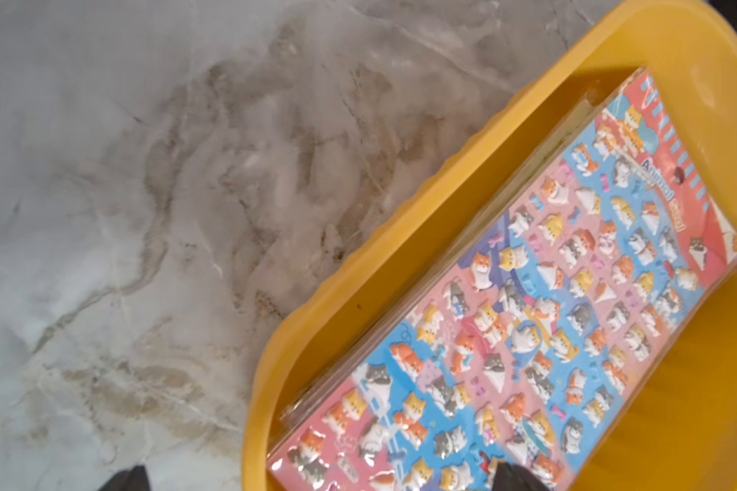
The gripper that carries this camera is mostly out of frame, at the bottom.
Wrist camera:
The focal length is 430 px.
distance left right from fingers to the stickers at [511, 326] in m?
Right 0.074 m

What's the approach-axis offset to the storage box at [676, 10] from the fingertips in m?
0.118 m

Up or down in my own frame, to aim at the storage box at [676, 10]?
Up

Measured only along the gripper's pointing direction, how far away from the fingertips is the stickers at [511, 326] in m?
0.075 m

